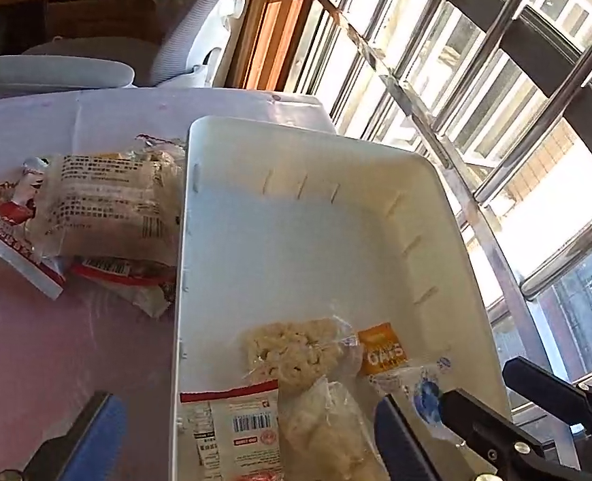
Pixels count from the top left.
The point at (5, 136) lies at roughly 0.390 metres from the camera.
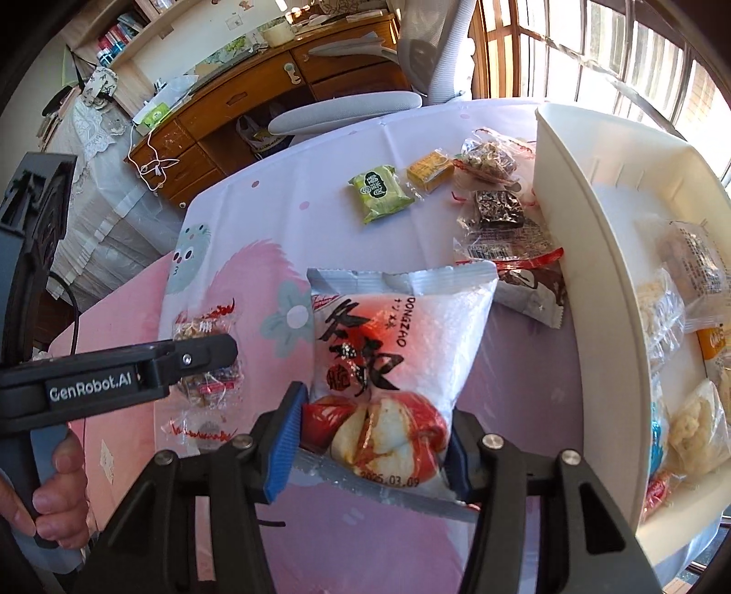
The point at (511, 122) lies at roughly 0.254 metres from the camera.
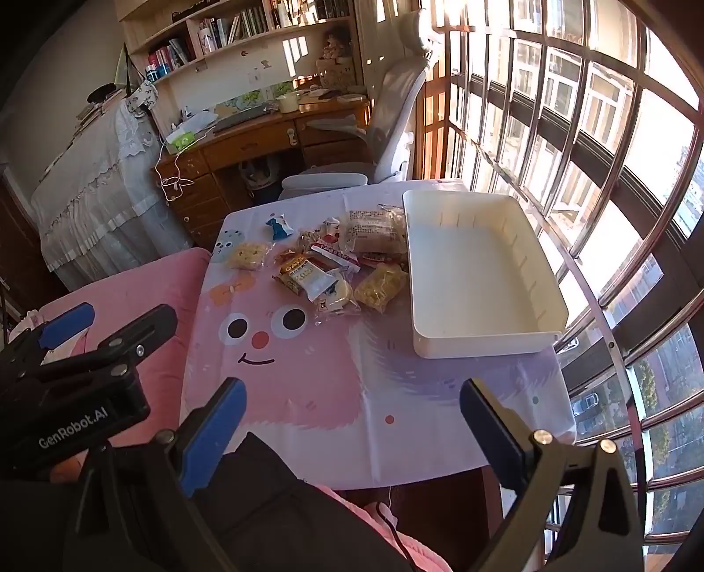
The point at (533, 292) lies at roughly 0.407 metres from the camera.
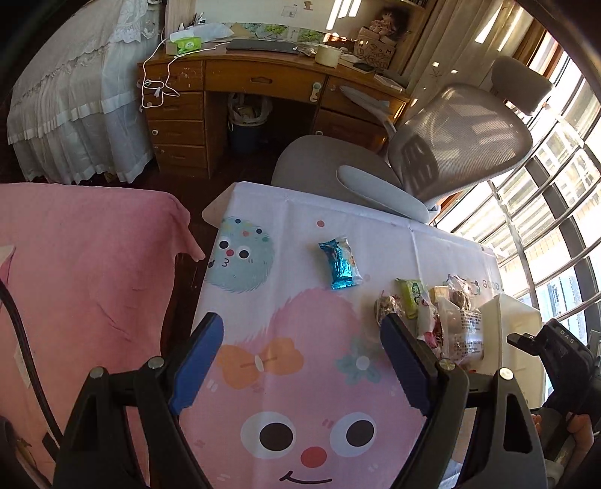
The point at (222, 238) lies at roughly 0.329 metres from the camera.
